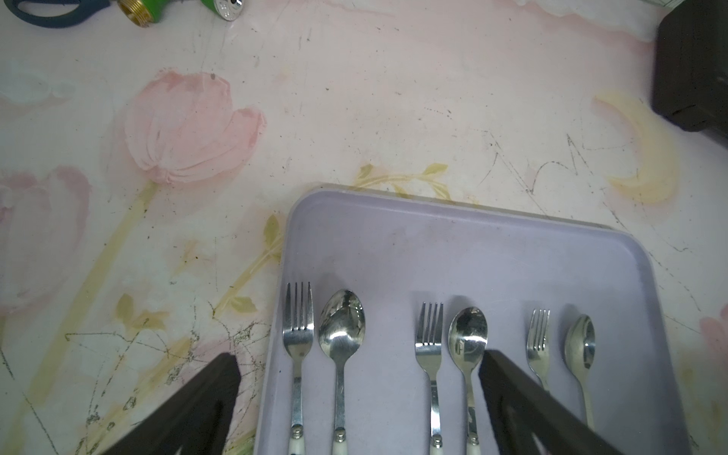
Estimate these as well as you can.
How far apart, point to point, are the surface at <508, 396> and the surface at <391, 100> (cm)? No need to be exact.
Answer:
~27 cm.
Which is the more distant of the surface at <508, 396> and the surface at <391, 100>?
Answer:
The surface at <391, 100>.
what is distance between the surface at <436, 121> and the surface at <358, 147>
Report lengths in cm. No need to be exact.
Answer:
~10 cm.
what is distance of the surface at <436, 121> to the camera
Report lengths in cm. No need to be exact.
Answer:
~28 cm.
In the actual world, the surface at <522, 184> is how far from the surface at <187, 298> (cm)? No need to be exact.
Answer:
~34 cm.
